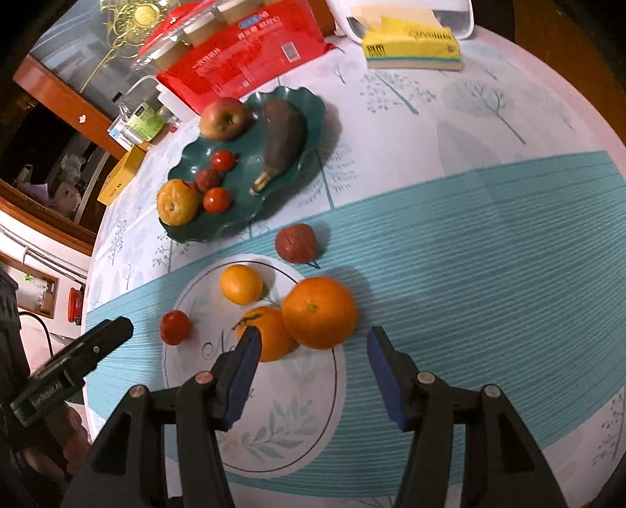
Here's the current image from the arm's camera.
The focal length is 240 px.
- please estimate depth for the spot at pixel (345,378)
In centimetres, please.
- 14.9 centimetres.
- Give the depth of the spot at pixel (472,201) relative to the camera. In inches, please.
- 5.9 inches.
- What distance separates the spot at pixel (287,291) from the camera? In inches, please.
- 7.3 inches.
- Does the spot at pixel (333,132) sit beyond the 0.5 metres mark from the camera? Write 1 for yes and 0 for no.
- 0
